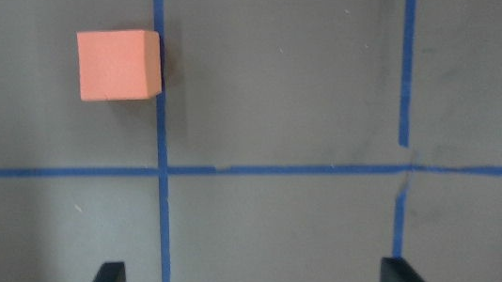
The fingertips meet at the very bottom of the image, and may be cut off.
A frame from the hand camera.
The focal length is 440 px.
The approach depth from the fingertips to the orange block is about 0.223 m.
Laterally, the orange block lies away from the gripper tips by 0.099 m to the left.
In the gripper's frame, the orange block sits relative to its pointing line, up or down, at 0.081 m up.
